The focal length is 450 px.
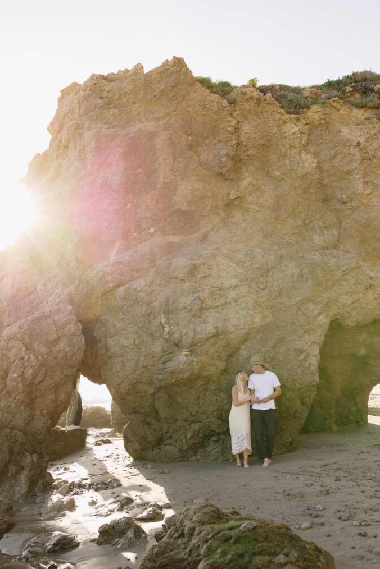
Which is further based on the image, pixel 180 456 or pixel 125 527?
pixel 180 456

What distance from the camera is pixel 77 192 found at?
367 inches

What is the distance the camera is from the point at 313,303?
8.43 m

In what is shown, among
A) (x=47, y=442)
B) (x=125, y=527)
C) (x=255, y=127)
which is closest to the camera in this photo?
(x=125, y=527)

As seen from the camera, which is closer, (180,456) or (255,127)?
(180,456)

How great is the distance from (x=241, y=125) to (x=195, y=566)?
26.9 feet

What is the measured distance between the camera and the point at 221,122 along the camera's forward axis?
9.41 metres

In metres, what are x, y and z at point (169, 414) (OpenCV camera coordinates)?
(-0.38, 2.39, 8.29)

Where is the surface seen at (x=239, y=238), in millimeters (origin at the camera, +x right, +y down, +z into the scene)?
(983, -907, 8981)

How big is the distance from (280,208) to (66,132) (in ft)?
15.7

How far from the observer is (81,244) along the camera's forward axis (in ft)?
30.3

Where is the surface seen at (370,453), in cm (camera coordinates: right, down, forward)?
(277, 259, 698)

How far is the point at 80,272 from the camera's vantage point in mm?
9073

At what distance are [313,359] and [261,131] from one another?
4739 mm

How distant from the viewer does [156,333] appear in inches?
326

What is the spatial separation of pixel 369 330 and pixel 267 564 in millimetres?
6802

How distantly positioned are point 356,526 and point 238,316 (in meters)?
4.47

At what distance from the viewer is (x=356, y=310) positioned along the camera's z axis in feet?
28.0

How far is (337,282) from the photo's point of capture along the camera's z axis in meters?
8.64

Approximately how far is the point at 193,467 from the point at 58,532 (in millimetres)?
2843

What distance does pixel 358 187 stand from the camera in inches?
359

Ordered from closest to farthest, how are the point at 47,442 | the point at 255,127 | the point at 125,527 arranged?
the point at 125,527, the point at 47,442, the point at 255,127

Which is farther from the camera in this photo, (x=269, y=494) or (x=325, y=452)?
(x=325, y=452)
